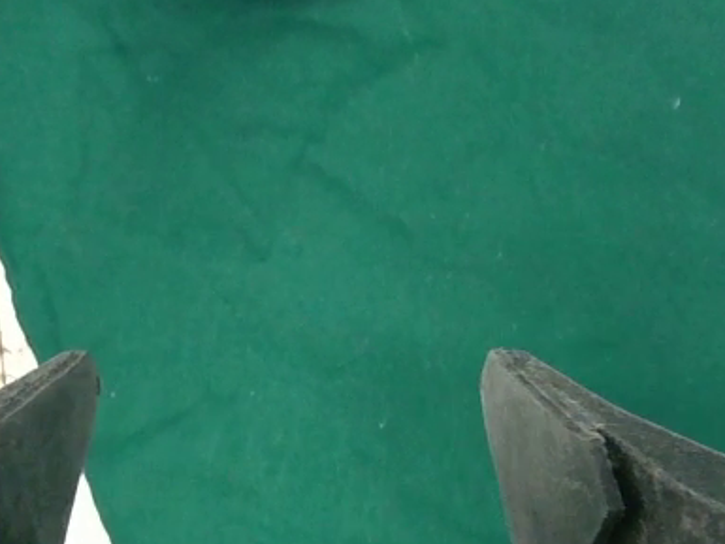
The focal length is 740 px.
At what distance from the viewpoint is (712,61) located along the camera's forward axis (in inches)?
9.68

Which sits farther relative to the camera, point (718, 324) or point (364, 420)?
point (364, 420)

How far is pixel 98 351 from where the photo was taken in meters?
0.405

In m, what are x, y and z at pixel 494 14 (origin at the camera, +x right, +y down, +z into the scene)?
(0.050, -0.098, 0.284)

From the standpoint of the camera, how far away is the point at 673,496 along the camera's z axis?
7.7 cm

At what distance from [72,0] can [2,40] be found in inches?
2.67

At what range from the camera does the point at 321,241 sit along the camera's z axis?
0.327 metres

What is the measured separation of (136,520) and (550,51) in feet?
1.015

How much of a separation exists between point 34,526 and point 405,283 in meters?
0.206

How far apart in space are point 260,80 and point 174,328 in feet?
0.433

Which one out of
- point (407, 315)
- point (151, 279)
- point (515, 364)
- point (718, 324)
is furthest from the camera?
point (151, 279)

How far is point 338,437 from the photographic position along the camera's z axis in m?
0.323

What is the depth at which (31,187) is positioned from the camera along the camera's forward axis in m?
0.433

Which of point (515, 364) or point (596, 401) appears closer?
point (596, 401)

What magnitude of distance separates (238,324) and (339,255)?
0.066m

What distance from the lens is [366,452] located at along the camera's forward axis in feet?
1.035

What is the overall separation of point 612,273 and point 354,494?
14.2 centimetres

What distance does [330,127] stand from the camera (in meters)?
0.323

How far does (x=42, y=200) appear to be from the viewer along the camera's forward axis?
16.81 inches

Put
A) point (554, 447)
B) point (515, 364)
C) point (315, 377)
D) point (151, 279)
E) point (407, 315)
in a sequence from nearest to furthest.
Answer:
point (554, 447)
point (515, 364)
point (407, 315)
point (315, 377)
point (151, 279)

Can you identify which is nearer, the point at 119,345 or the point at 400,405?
the point at 400,405

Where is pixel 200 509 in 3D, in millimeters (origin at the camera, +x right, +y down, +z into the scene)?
(-81, 119, 367)

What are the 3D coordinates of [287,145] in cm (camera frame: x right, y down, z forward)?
(-3.4, -5.7, 33.6)
